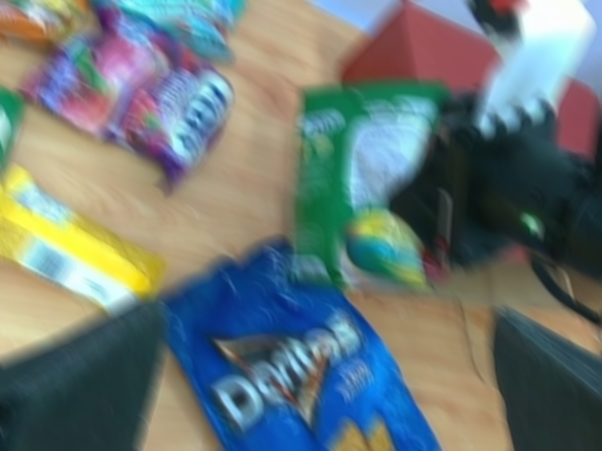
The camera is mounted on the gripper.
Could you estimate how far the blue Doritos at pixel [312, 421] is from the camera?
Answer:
Approximately 42.9 centimetres.
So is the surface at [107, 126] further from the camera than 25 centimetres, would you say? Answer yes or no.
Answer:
Yes.
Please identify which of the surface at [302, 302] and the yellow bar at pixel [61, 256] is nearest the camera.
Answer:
The closer one is the yellow bar at pixel [61, 256].
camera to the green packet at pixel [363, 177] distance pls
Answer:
It's 42.0 centimetres away.
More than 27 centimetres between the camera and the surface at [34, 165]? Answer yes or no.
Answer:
Yes.
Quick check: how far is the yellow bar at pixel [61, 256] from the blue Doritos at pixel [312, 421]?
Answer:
Around 22.1 centimetres.
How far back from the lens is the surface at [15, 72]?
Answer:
Close to 45.2 centimetres.
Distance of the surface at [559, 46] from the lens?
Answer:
Roughly 27.2 centimetres from the viewpoint.
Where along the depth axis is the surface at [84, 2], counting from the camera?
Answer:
Close to 49.7 centimetres.
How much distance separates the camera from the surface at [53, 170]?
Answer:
The depth is 43.8 centimetres.
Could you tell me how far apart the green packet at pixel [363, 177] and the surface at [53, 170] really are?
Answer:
Best guess: 23.6 centimetres.
